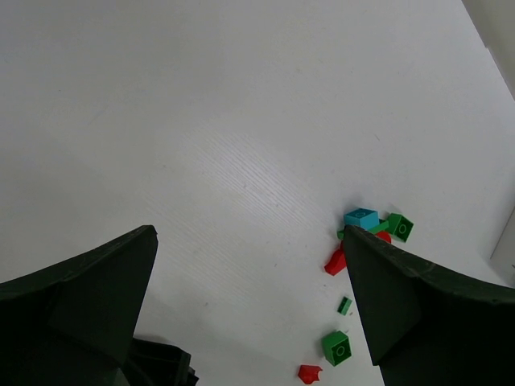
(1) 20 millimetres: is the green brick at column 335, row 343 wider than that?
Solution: yes
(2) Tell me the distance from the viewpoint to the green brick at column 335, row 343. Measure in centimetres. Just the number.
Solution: 41.9
